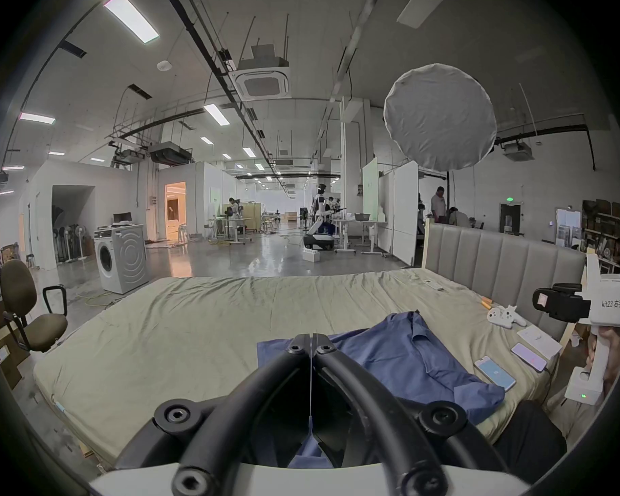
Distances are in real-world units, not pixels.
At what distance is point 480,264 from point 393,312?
1.993 feet

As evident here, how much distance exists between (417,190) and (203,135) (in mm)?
8095

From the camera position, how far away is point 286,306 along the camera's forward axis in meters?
0.812

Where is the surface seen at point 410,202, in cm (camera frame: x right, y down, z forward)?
(165.8, -75.8, 285.8)

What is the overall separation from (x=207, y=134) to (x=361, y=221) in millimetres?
7216

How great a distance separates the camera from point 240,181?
740.1cm

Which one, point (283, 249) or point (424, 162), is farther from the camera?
point (283, 249)

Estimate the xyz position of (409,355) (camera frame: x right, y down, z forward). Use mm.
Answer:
(297, 319, 469)

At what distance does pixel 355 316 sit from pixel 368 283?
0.403 meters

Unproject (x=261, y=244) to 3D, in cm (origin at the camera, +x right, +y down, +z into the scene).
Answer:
(-137.7, -9.5, 541.9)

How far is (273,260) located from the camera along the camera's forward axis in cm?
368.5

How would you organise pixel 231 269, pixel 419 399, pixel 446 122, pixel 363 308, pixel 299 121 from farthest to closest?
1. pixel 299 121
2. pixel 231 269
3. pixel 446 122
4. pixel 363 308
5. pixel 419 399

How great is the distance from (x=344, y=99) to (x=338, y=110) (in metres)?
0.802

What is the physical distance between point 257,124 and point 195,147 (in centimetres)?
276.0

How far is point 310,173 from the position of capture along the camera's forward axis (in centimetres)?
760.4

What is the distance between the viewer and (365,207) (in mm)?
4586

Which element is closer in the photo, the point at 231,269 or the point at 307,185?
the point at 231,269

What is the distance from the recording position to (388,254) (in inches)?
150.86

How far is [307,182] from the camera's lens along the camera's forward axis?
7.621 metres

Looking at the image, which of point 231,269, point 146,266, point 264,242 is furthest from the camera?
point 264,242

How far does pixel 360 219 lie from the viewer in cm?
405.1

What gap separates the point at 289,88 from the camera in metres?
2.803
